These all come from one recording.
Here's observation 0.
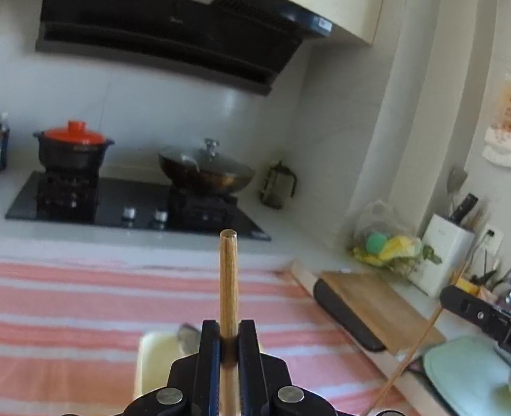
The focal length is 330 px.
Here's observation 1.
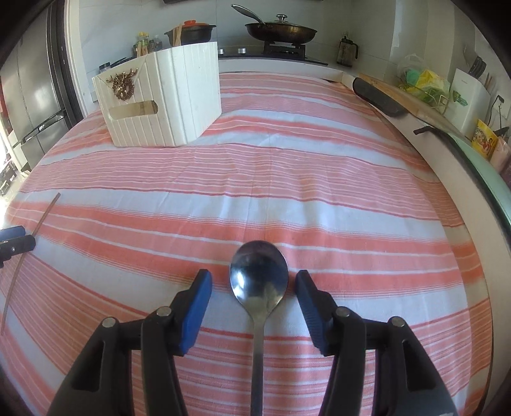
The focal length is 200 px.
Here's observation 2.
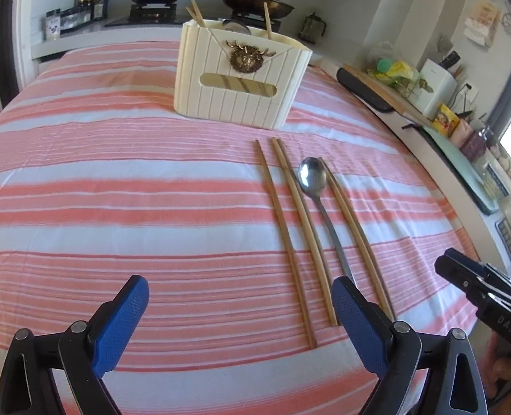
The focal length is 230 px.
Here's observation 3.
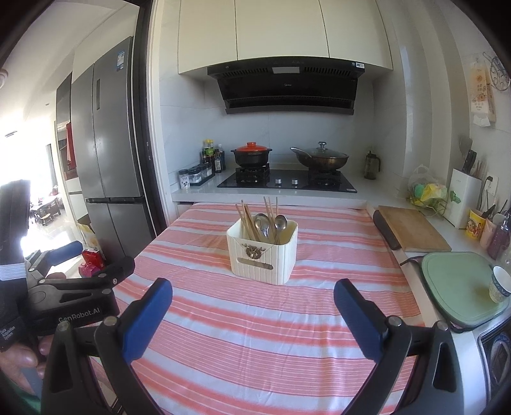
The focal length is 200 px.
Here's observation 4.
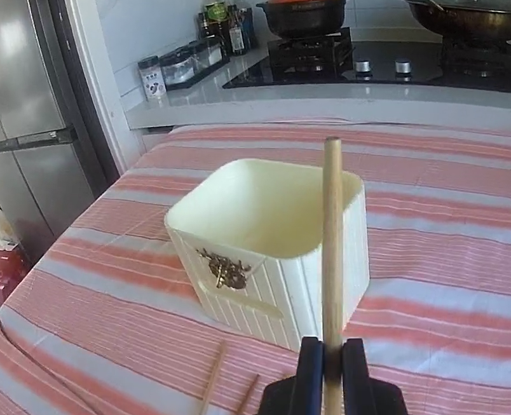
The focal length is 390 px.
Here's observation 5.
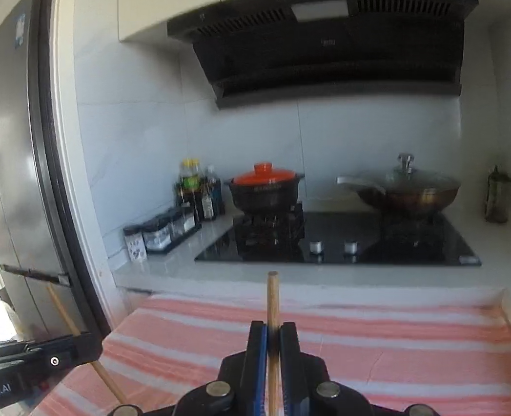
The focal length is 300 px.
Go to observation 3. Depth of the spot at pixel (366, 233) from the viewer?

The photo places the spot at pixel (366, 233) at a depth of 65.2 cm.

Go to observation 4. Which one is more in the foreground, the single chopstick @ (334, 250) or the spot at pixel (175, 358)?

In the comparison between the single chopstick @ (334, 250) and the spot at pixel (175, 358), the closer to the camera is the single chopstick @ (334, 250).

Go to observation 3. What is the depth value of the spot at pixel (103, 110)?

The scene depth at the spot at pixel (103, 110) is 82.3 cm.

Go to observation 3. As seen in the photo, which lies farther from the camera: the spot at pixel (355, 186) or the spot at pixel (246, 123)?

Of the spot at pixel (355, 186) and the spot at pixel (246, 123), the one sitting further away is the spot at pixel (246, 123).

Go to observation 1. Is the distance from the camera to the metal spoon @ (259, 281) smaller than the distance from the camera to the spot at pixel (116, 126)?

Yes

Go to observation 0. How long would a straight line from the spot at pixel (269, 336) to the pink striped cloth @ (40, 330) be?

Straight-line distance, the spot at pixel (269, 336) to the pink striped cloth @ (40, 330): 43.4 cm.

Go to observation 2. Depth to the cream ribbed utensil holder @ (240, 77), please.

The camera sees the cream ribbed utensil holder @ (240, 77) at a depth of 24.6 cm.

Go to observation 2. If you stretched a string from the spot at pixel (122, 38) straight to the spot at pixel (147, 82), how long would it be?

The estimated distance from the spot at pixel (147, 82) to the spot at pixel (122, 38) is 37.9 cm.

